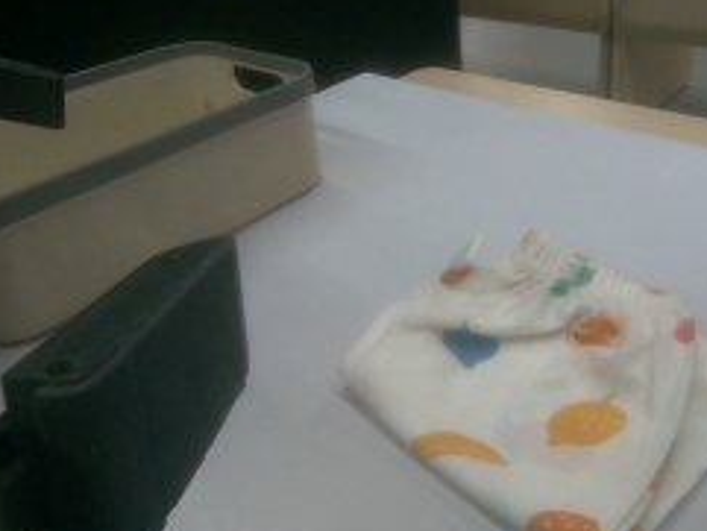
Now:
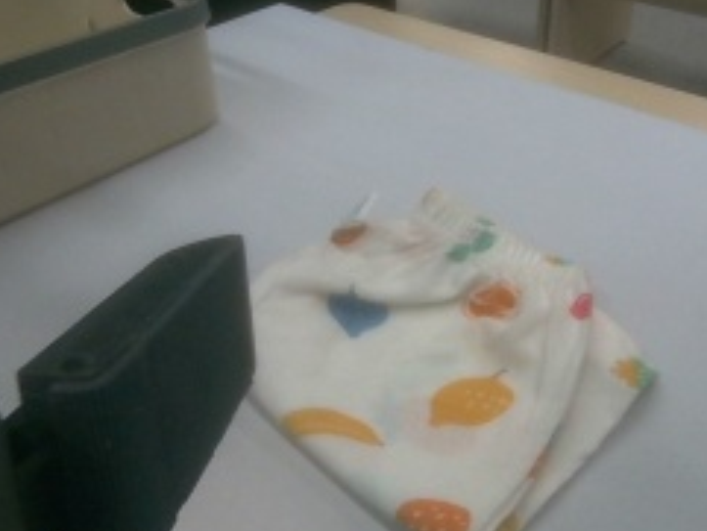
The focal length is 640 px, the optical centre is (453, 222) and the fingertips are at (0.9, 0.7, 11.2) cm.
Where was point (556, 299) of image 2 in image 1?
[659, 326]
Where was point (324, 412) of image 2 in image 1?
[449, 435]
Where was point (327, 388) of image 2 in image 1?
[449, 414]
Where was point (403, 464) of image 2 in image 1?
[528, 481]
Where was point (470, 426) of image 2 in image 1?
[588, 445]
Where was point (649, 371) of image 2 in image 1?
out of view
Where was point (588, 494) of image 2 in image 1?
out of view
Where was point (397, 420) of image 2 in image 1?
[518, 442]
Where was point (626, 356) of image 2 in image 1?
out of view
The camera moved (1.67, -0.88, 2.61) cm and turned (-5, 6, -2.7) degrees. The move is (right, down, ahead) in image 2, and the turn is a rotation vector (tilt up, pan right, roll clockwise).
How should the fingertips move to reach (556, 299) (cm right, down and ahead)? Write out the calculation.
In image 1: (659, 326)
Lens distortion: small
Without the rotation = (659, 326) rotated by (5, -6, 2.7) degrees = (582, 275)
Disparity in x = 582 - 556 = 26 px
Pixels from centre = 582 - 453 = 129 px
Depth = (focal length * move right - pixels from centre * move ahead) / disparity = (640 * 1.67 - 129 * 2.61) / 26 = (1068.8 - 336.69) / 26 = 732.11 / 26 = 28.2 cm
Right of the camera = (x - centre x) * depth / focal length = (556 - 453) * 28.2 / 640 = 4.5 cm
Down from the camera = (y - centre y) * depth / focal length = (299 - 222) * 28.2 / 640 = 3.4 cm
From the fingertips = (right, down, depth) - fingertips = (4.5, 3.4, 28.2) - (0.9, 0.7, 11.2) = (3.6, 2.7, 17.0) cm
Between the fingers? no
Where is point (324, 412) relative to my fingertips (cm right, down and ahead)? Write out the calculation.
In image 1: (449, 435)
Lens distortion: small
Without the rotation = (449, 435) rotated by (5, -6, 2.7) degrees = (374, 374)
Disparity in x = 374 - 324 = 50 px
Pixels from centre = 374 - 453 = -79 px
Depth = (focal length * move right - pixels from centre * move ahead) / disparity = (640 * 1.67 - (-79) * 2.61) / 50 = (1068.8 - (-206.19)) / 50 = 1274.99 / 50 = 25.5 cm
Right of the camera = (x - centre x) * depth / focal length = (324 - 453) * 25.5 / 640 = -5.1 cm
Down from the camera = (y - centre y) * depth / focal length = (412 - 222) * 25.5 / 640 = 7.6 cm
From the fingertips = (right, down, depth) - fingertips = (-5.1, 7.6, 25.5) - (0.9, 0.7, 11.2) = (-6.0, 6.9, 14.3) cm
Between the fingers? no
